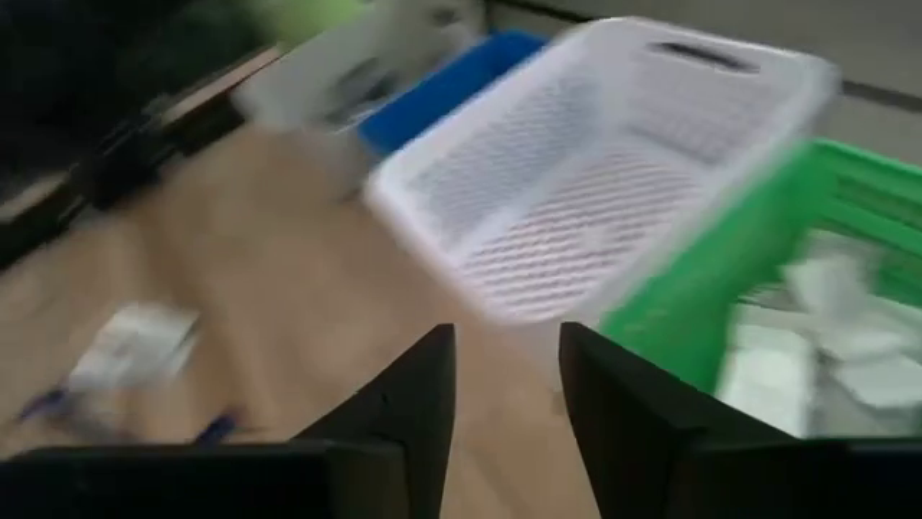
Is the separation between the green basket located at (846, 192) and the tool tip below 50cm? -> Yes
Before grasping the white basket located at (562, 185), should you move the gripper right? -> Yes
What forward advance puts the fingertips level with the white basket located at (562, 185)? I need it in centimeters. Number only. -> 23.3
